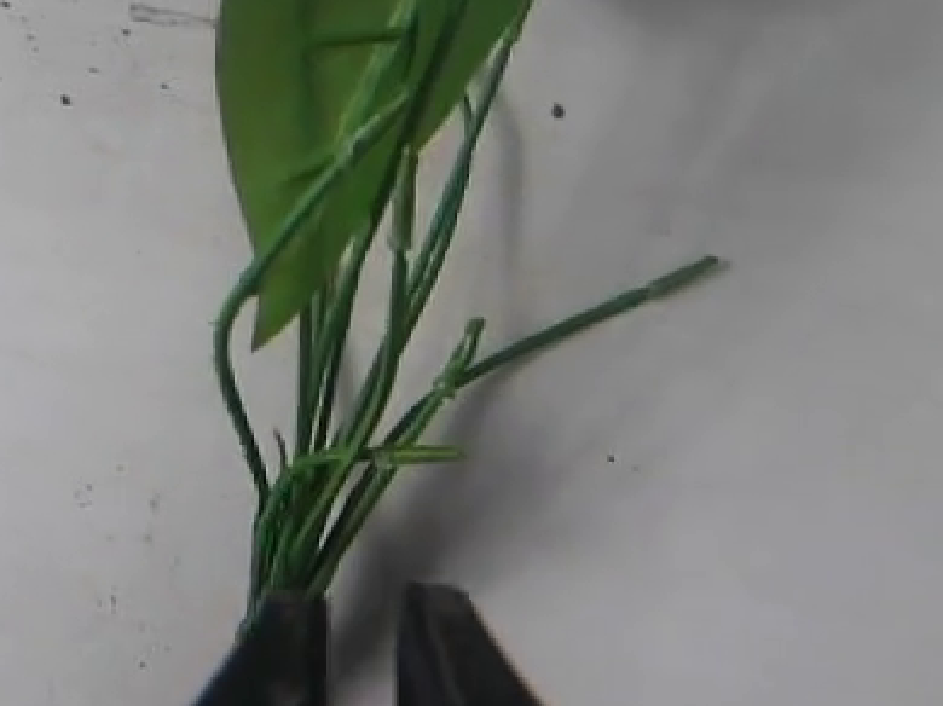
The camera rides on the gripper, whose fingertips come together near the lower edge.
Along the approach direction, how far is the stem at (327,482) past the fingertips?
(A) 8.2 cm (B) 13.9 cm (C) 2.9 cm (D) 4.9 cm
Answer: (B)
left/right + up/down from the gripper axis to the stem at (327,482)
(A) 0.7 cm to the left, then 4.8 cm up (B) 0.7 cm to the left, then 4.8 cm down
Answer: (B)
